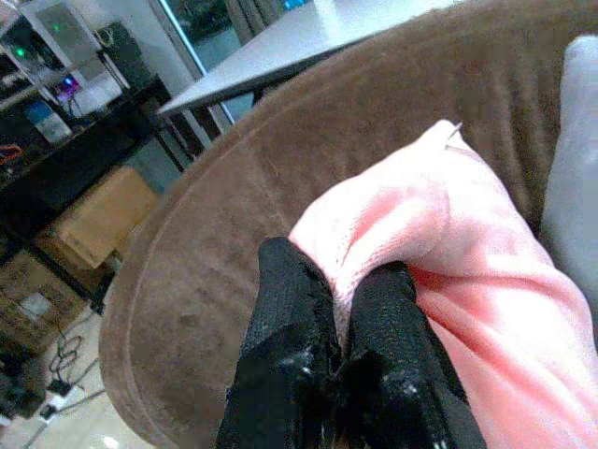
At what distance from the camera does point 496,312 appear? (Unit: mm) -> ~105 mm.
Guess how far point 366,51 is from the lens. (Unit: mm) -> ~462 mm.
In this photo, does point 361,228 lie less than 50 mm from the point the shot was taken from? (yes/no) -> No.
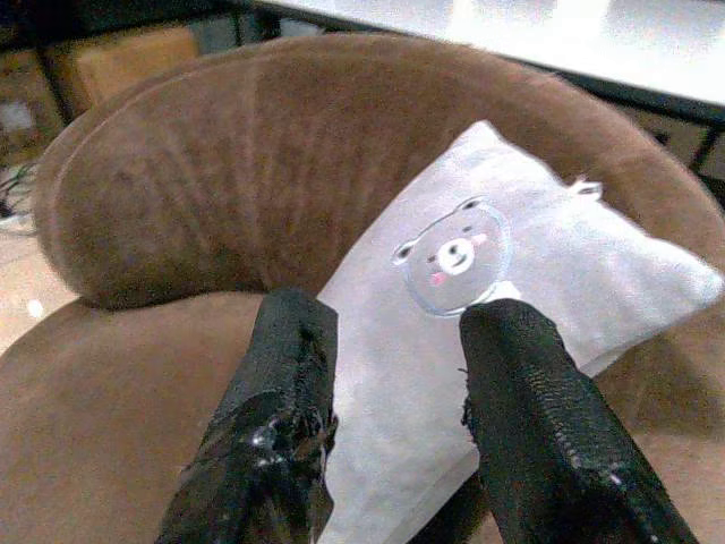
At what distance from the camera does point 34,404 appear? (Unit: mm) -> ~555 mm.
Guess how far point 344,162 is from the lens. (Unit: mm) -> ~589 mm.
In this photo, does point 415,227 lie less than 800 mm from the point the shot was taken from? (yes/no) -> Yes.
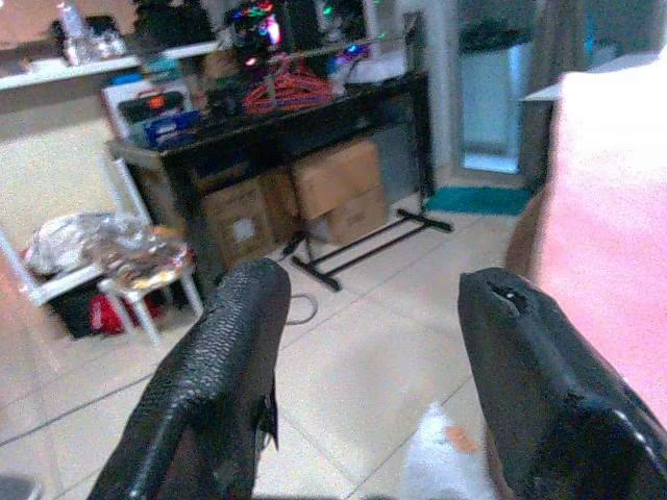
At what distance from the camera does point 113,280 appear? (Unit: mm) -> ~1510 mm.
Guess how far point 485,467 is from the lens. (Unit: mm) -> ~637 mm.
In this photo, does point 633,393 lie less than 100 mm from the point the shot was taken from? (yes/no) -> Yes.
